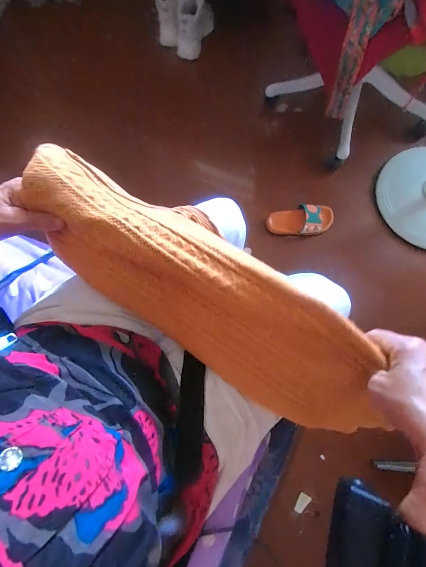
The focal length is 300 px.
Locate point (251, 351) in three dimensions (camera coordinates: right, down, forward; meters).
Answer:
(0.046, 0.082, 0.361)

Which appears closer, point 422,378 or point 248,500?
point 422,378

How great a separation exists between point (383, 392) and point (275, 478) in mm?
307

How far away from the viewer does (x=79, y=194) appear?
0.329 metres

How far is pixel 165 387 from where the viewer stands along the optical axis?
0.375 meters

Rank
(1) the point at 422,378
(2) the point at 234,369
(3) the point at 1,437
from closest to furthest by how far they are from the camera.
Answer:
(3) the point at 1,437
(1) the point at 422,378
(2) the point at 234,369

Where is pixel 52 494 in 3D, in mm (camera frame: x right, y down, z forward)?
(-95, 125, 177)

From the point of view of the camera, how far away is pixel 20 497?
16.5cm

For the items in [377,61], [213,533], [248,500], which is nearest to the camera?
[213,533]

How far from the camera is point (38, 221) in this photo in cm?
33.8

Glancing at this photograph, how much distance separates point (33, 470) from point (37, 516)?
2.4cm

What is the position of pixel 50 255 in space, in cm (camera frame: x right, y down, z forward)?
(-30.3, -5.1, 55.6)

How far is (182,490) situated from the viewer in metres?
0.336

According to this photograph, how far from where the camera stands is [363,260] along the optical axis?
1.096m

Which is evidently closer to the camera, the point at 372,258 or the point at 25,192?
the point at 25,192

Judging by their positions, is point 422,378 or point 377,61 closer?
point 422,378

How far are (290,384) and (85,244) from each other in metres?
0.300

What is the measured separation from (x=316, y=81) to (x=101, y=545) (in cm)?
131.6

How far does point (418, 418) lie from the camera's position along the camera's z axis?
228 millimetres

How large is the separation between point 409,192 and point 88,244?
1.093 m

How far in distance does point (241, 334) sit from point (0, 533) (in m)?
0.261

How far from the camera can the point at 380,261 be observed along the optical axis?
42.58 inches

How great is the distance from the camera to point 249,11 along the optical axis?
3.549ft
